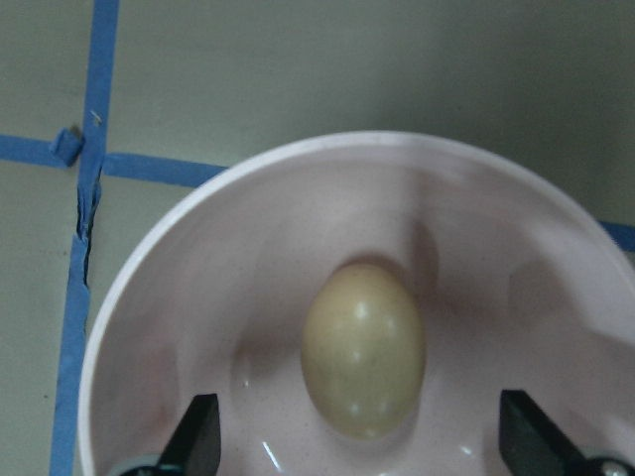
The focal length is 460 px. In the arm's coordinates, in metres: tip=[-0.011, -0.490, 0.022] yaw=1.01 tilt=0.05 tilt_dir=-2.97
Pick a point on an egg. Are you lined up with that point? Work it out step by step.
Egg: at (362, 332)
Spot straight below the gripper: (355, 404)
Gap right in the image ≈ 0.002 m
Gap up in the image ≈ 0.029 m
Image right, in the arm's axes = (cos(yaw), sin(yaw)) = (cos(1.01), sin(1.01)) = (0.532, 0.847)
Image up, in the arm's axes = (-sin(yaw), cos(yaw)) = (-0.847, 0.532)
Move = gap right × image right + gap up × image up = 0.002 × (0.532, 0.847) + 0.029 × (-0.847, 0.532) = (-0.023, 0.017) m
Target = tip + move = (-0.011, -0.490) + (-0.023, 0.017) = (-0.034, -0.473) m
Length of the move = √((-0.023)² + 0.017²) = 0.029 m
Lined up (within 0.02 m)? 0.029 ≥ 0.02, so no
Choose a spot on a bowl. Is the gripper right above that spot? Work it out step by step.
Bowl: at (523, 287)
Spot straight below the gripper: (355, 404)
Gap right in the image ≈ 0.053 m
Gap up in the image ≈ 0.043 m
Image right, in the arm's axes = (cos(yaw), sin(yaw)) = (cos(1.01), sin(1.01)) = (0.532, 0.847)
Image up, in the arm's axes = (-sin(yaw), cos(yaw)) = (-0.847, 0.532)
Move = gap right × image right + gap up × image up = 0.053 × (0.532, 0.847) + 0.043 × (-0.847, 0.532) = (-0.008, 0.068) m
Target = tip + move = (-0.011, -0.490) + (-0.008, 0.068) = (-0.019, -0.422) m
Length of the move = √((-0.008)² + 0.068²) = 0.068 m
Lined up (within 0.02 m)? 0.068 ≥ 0.02, so no
